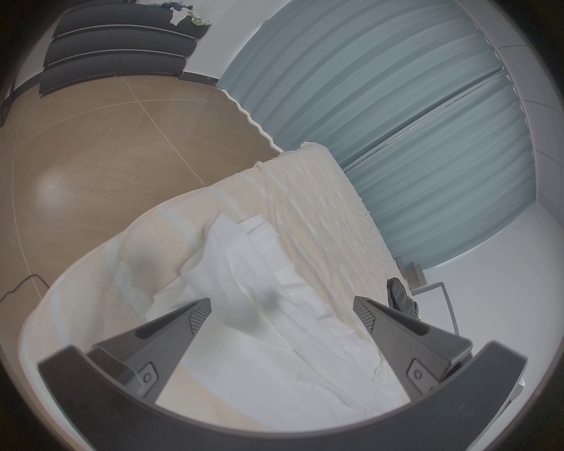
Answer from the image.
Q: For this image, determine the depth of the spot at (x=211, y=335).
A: It's about 0.11 m away.
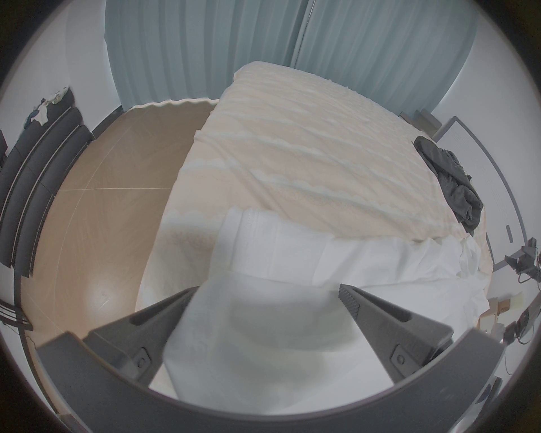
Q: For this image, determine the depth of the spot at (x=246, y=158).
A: It's about 0.18 m away.
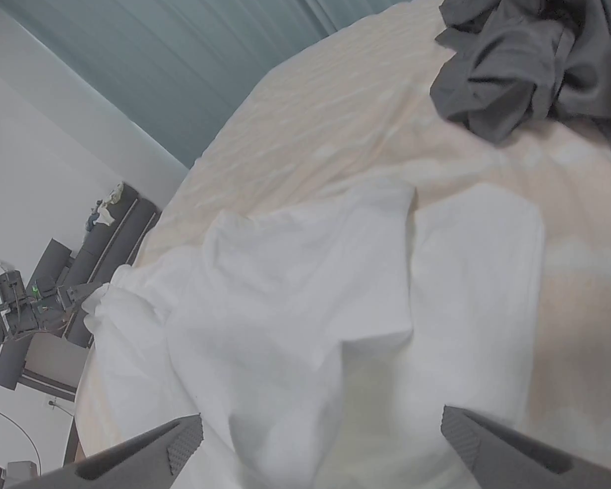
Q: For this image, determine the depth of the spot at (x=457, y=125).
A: It's about 0.18 m away.
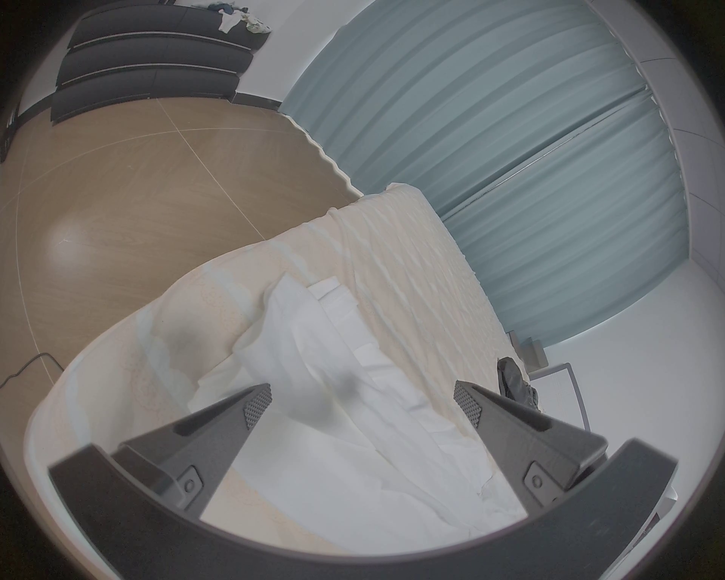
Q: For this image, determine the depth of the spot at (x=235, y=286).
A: It's about 0.15 m away.
